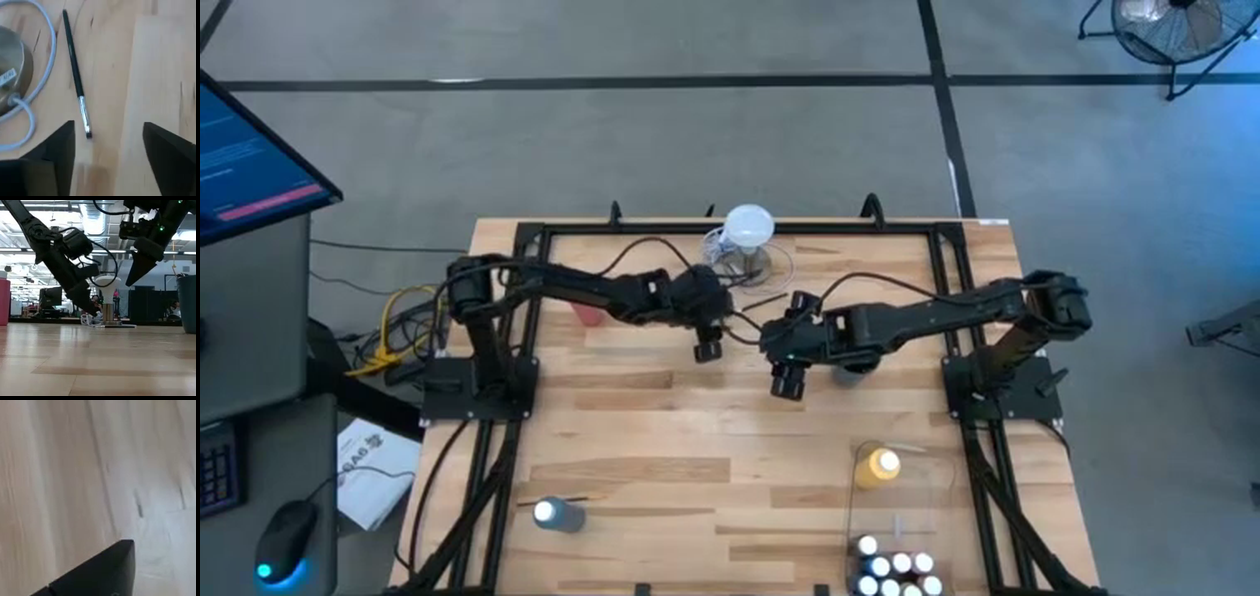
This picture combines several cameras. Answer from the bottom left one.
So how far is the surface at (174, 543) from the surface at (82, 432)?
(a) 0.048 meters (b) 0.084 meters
b
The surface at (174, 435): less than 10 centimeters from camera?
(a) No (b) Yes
a
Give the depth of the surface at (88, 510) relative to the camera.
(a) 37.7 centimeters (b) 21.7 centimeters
b
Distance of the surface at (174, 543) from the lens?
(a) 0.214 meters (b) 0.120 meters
a
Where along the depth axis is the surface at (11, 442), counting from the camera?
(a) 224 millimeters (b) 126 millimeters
a
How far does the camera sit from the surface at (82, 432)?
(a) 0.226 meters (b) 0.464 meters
a
